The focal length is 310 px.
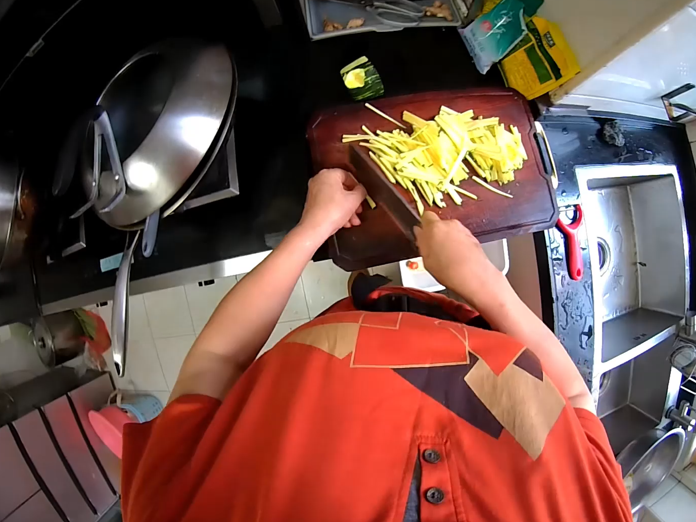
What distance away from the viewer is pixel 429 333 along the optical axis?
258 millimetres

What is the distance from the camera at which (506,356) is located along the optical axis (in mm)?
239

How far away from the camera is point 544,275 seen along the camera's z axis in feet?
1.606

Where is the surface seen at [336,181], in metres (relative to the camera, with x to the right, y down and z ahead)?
(-0.017, -0.105, 0.404)

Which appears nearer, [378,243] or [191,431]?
[191,431]

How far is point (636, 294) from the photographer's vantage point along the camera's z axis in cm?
63.6

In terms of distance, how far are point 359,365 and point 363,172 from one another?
1.044 ft

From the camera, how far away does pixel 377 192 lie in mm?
467

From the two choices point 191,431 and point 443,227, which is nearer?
point 191,431

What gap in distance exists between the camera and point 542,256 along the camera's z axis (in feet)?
1.596

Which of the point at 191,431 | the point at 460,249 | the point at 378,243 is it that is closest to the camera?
the point at 191,431

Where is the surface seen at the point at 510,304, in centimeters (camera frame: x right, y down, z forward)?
(17.5, 4.7, 30.3)

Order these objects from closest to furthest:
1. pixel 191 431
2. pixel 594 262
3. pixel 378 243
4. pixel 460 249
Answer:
pixel 191 431 < pixel 460 249 < pixel 378 243 < pixel 594 262

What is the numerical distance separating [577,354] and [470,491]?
0.488 meters

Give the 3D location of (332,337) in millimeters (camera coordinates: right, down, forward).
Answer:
(-14, 63, 253)

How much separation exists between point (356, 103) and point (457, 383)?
0.435m

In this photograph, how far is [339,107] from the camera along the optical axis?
469 mm

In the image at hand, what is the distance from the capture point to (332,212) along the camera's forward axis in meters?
0.390

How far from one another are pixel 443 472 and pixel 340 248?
0.351 m

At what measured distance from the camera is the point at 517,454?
168 mm

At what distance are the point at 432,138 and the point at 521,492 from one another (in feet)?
1.474

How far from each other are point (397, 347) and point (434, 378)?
0.040 meters
